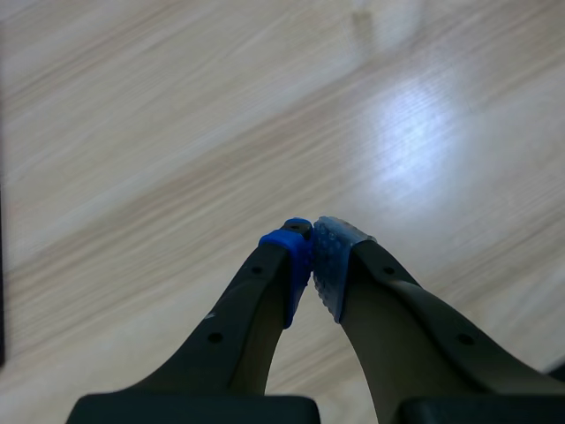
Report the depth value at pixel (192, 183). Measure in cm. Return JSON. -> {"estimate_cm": 23.6}
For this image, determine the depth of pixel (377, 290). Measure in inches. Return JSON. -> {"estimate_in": 3.6}
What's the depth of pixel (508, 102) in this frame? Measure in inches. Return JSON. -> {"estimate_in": 7.9}
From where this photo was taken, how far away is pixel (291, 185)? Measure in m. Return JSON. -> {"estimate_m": 0.216}
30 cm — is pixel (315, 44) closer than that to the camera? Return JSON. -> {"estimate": true}
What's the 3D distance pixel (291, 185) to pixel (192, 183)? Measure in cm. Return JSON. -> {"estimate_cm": 7.0}
